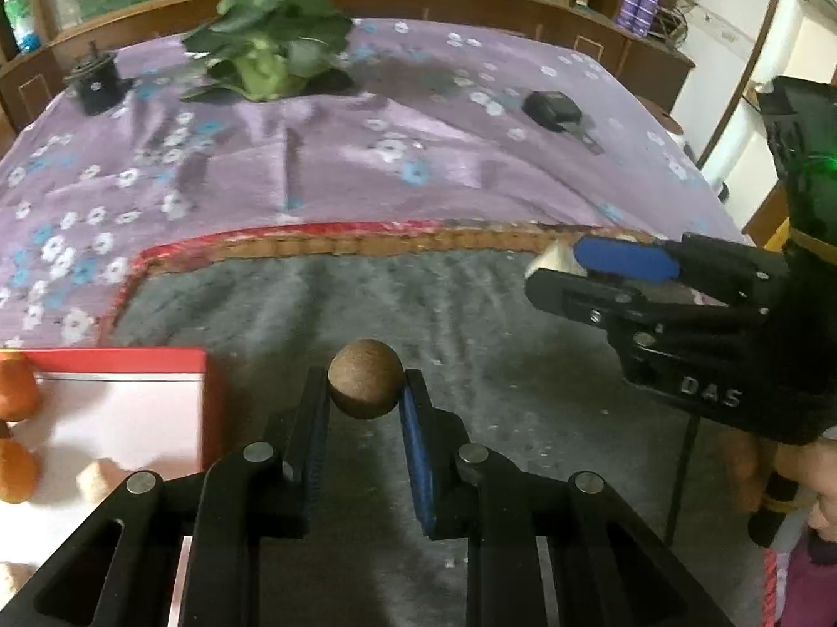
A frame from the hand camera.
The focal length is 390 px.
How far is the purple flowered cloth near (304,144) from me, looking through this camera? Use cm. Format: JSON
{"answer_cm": 28.5}
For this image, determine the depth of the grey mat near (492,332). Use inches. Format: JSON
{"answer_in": 7.6}
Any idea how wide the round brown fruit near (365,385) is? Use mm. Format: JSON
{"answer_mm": 22}
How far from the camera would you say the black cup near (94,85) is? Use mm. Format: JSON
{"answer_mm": 319}
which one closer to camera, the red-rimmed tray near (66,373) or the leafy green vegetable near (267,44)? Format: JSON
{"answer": "red-rimmed tray"}
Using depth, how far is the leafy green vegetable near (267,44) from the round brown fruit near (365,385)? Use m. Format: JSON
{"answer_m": 0.308}
